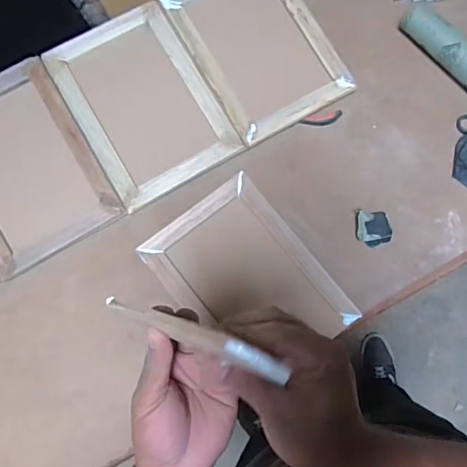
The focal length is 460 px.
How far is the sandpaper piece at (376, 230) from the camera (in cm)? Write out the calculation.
Edge pixels: (355, 228), (392, 228)
True span ≈ 5.8 cm
Span in the image = 392 − 355 = 37 px
Depth = focal length × true span / span in the image = 460 × 5.8 / 37 = 72.1 cm
